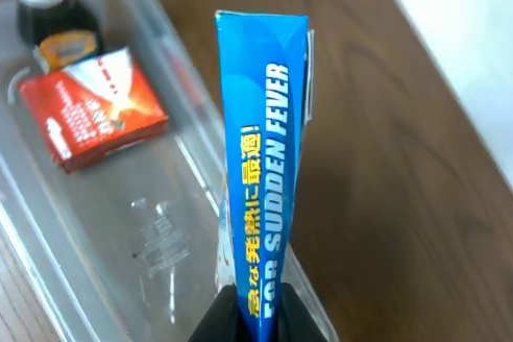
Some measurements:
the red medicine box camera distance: 24.8 cm
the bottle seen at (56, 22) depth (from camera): 21.7 cm
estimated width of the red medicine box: 8.2 cm
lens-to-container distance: 27.4 cm
